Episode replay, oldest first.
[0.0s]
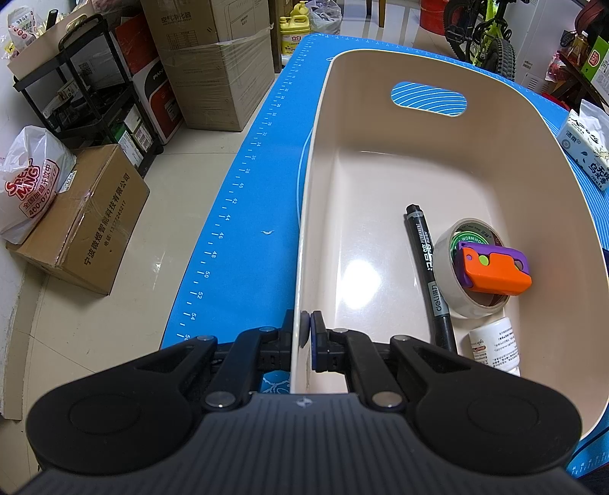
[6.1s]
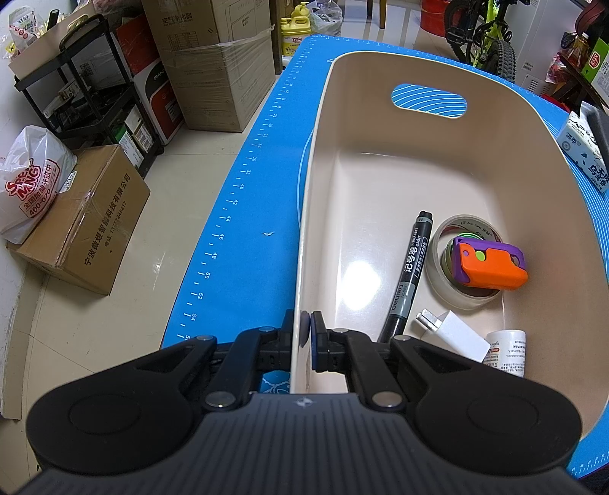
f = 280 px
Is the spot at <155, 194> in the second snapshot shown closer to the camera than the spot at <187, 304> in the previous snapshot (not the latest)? no
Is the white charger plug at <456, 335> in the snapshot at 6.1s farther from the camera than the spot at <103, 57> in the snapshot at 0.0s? no
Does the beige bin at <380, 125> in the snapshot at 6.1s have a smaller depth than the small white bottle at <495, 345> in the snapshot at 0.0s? no
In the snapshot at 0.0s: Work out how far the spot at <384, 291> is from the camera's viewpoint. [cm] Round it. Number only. 23
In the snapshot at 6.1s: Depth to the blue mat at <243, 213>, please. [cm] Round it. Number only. 27
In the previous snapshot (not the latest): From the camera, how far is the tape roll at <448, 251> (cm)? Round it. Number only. 20
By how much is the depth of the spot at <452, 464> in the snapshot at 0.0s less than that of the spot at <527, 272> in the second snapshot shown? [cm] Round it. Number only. 15
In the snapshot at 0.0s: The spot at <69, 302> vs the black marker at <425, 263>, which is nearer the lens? black marker at <425, 263>
